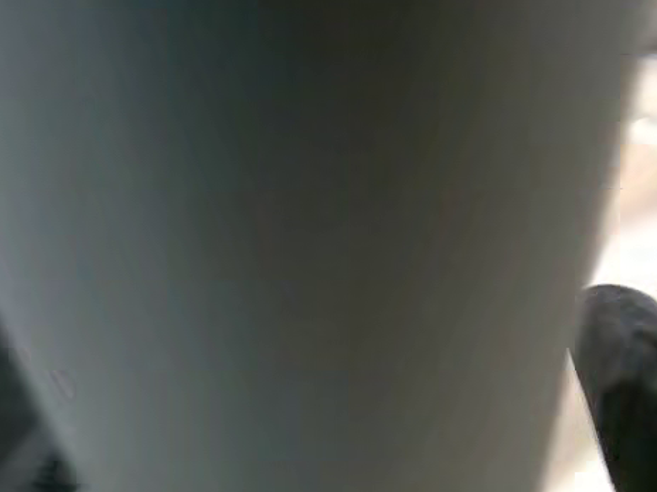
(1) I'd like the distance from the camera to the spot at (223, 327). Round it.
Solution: roughly 5 cm
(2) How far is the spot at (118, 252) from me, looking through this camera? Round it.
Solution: roughly 6 cm
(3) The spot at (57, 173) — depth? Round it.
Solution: roughly 7 cm
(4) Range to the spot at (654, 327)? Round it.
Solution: roughly 7 cm
